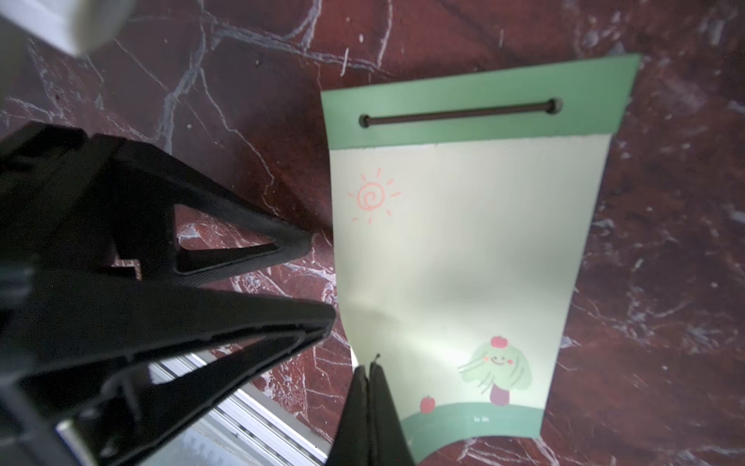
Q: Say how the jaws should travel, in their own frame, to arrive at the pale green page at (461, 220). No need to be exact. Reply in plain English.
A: Measured from the fingertips in gripper coordinates, the pale green page at (461, 220) lies 4 cm right, 5 cm up and 3 cm forward.
